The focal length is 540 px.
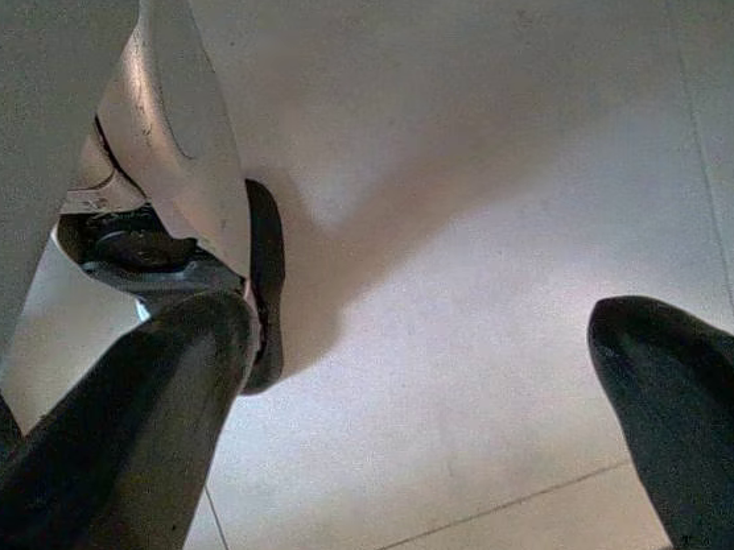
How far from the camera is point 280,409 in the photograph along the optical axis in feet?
1.952

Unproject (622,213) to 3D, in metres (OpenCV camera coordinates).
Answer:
(0.293, -0.071, 0.600)

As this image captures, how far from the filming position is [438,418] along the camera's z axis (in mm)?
601

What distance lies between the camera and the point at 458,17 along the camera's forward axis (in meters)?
0.552

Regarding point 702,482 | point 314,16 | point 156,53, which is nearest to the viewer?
point 702,482

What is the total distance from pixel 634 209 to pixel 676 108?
12.4cm

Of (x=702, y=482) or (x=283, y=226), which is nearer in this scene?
(x=702, y=482)

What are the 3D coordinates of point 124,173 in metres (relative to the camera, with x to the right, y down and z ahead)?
(-0.087, -0.036, 0.193)

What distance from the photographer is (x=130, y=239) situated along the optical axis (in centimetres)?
25.6

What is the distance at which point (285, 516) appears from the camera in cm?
59.9

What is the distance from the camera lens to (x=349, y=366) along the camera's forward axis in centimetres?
59.3

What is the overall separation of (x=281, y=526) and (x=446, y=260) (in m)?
0.344

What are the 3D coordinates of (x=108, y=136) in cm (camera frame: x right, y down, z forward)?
(-8.7, -4.7, 18.2)

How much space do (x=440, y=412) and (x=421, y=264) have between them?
167mm

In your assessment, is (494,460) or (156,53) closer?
(156,53)

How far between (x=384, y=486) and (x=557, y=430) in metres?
0.204

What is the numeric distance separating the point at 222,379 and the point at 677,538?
7.3cm

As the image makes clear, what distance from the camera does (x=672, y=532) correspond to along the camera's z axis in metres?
0.079

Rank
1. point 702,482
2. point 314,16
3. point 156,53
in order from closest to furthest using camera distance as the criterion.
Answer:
point 702,482
point 156,53
point 314,16

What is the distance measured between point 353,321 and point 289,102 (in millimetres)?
244

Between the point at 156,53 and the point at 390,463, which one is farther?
the point at 390,463

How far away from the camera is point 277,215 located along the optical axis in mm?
550

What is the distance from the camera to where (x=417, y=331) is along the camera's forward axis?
59.4 cm
